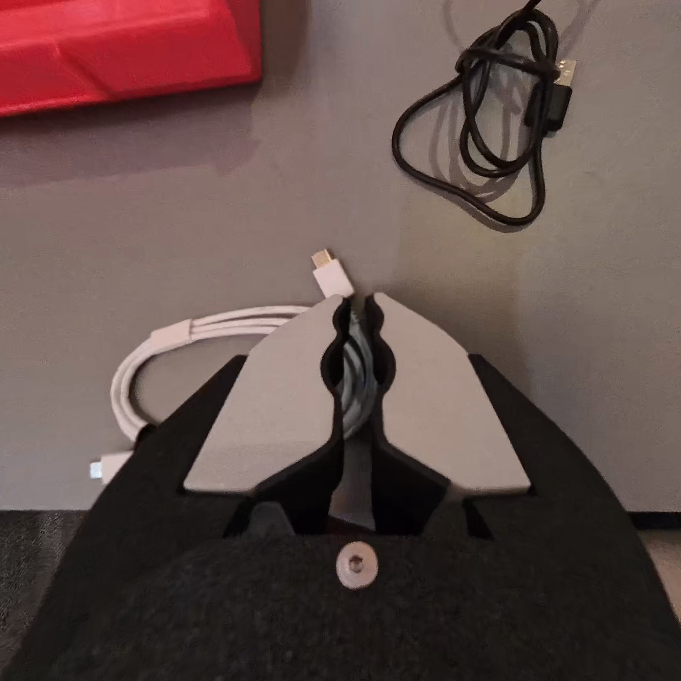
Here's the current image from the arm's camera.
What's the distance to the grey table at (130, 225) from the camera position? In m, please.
0.171 m
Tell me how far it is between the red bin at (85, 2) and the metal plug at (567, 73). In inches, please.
7.1 in
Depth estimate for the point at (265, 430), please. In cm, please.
7.6 cm
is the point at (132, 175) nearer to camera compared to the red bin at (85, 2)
No
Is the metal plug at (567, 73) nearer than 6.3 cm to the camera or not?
No
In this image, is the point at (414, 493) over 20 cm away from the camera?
No
